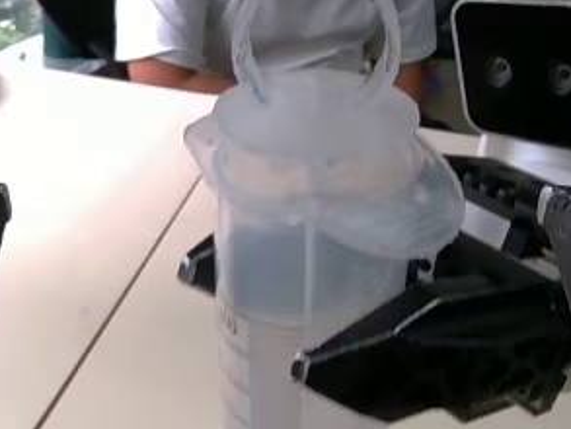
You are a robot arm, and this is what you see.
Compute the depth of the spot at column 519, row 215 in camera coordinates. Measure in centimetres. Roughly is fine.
about 20 centimetres
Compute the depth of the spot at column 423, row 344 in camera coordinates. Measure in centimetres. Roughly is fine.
about 15 centimetres
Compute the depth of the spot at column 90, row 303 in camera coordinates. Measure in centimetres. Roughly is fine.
about 48 centimetres
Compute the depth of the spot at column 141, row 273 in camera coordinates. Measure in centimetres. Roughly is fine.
about 51 centimetres
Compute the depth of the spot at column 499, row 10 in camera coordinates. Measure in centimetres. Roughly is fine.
about 20 centimetres
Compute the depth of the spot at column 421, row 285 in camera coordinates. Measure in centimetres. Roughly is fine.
about 17 centimetres
